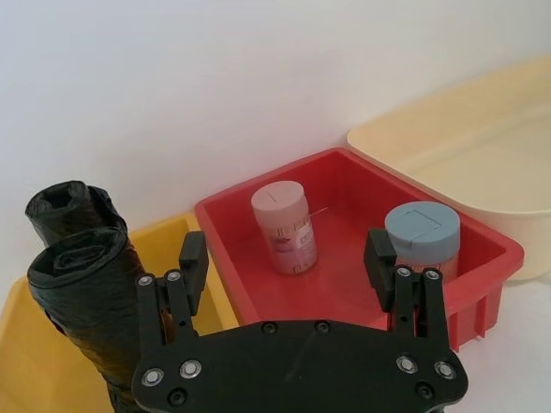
(1) How far away does the spot at pixel (x=159, y=218) sit from the point where this was shot in centimetres? Round it.
Solution: 39 centimeters
(2) Estimate how far from the lens the spot at pixel (x=144, y=36) is. Answer in centimetres. Round it.
Solution: 33 centimeters
(3) If I'm looking through this camera, how far away is the spot at pixel (x=336, y=277) in centimetres? Round it.
Solution: 37 centimeters
(4) Tell me the distance from the camera to the spot at pixel (x=496, y=125). Answer in centimetres. Round it.
Solution: 55 centimeters
